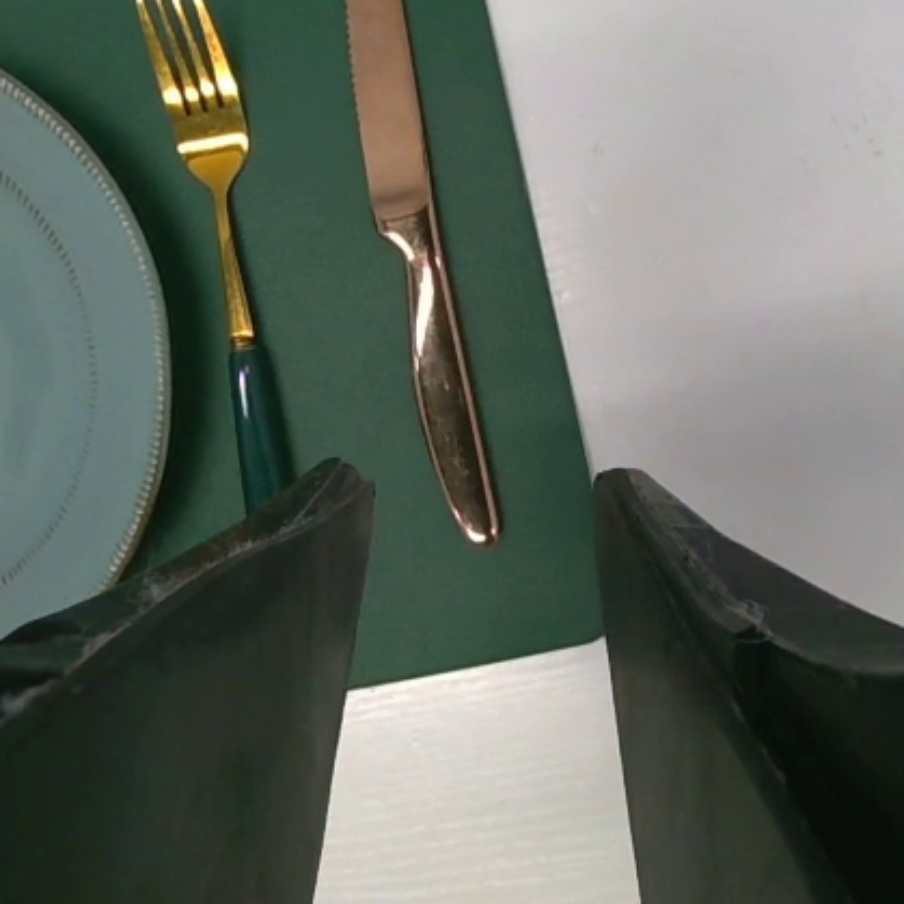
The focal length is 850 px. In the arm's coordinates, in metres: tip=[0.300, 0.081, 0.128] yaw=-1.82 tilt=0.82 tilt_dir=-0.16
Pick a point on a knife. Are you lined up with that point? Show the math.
Knife: pixel (380, 50)
Where the gripper would land if lowered straight down: (519, 419)
Gap right in the picture ≈ -0.044 m
Gap up in the picture ≈ 0.115 m
Picture right, in the arm's axes = (cos(yaw), sin(yaw)) = (cos(-1.82), sin(-1.82)) = (-0.247, -0.969)
Picture up, in the arm's axes = (-sin(yaw), cos(yaw)) = (0.969, -0.247)
Move = gap right · picture right + gap up · picture up = -0.044 · (-0.247, -0.969) + 0.115 · (0.969, -0.247) = (0.122, 0.014) m
Target = tip + move = (0.300, 0.081) + (0.122, 0.014) = (0.422, 0.095) m
Distance to move = √(0.122² + 0.014²) = 0.123 m
Lined up (within 0.02 m)? 0.123 ≥ 0.02, so no
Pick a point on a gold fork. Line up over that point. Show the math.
Gold fork: pixel (203, 104)
Where the gripper would land if lowered straight down: (519, 419)
Gap right in the picture ≈ -0.100 m
Gap up in the picture ≈ 0.098 m
Picture right, in the arm's axes = (cos(yaw), sin(yaw)) = (cos(-1.82), sin(-1.82)) = (-0.247, -0.969)
Picture up, in the arm's axes = (-sin(yaw), cos(yaw)) = (0.969, -0.247)
Move = gap right · picture right + gap up · picture up = -0.100 · (-0.247, -0.969) + 0.098 · (0.969, -0.247) = (0.120, 0.073) m
Target = tip + move = (0.300, 0.081) + (0.120, 0.073) = (0.420, 0.154) m
Distance to move = √(0.120² + 0.073²) = 0.140 m
Already lined up (within 0.02 m)? 0.140 ≥ 0.02, so no
